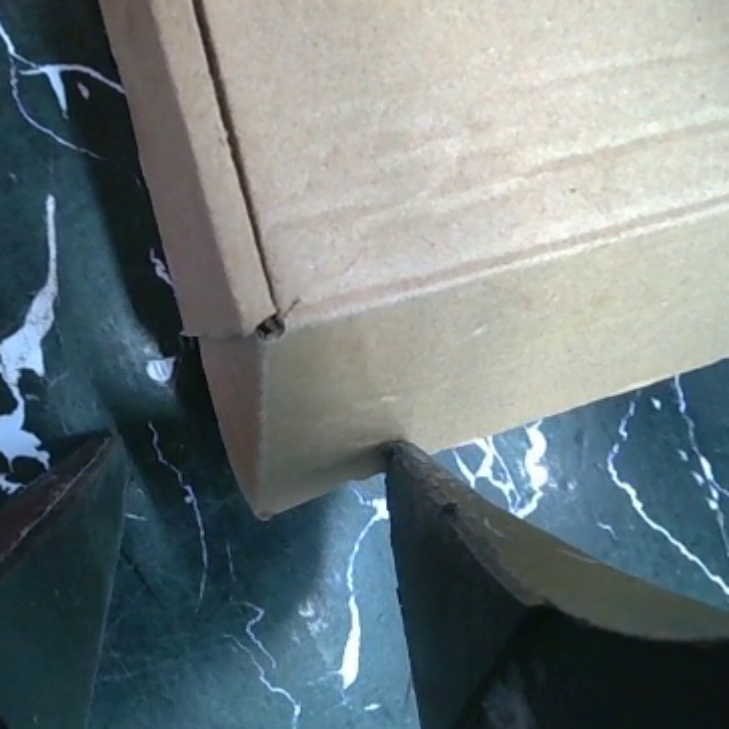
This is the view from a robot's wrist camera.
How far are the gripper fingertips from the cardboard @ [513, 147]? 72 mm
